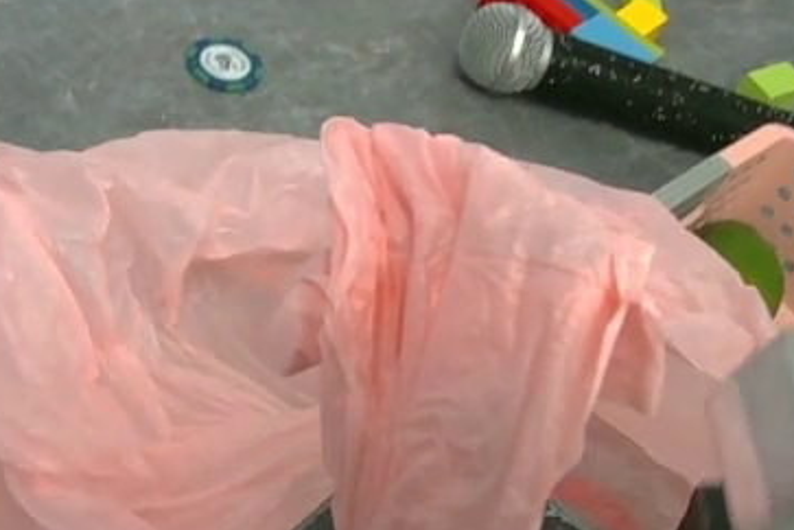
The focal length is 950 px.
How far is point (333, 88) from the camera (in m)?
0.522
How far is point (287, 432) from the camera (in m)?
0.173
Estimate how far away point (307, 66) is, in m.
0.524
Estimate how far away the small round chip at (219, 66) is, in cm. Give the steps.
True size ≈ 3.8 cm
Edge pixels: (187, 66), (261, 66)
Size in the image = 261 − 187 = 74 px
Depth = focal length × true size ÷ size in the image = 950 × 3.8 ÷ 74 = 48.8 cm
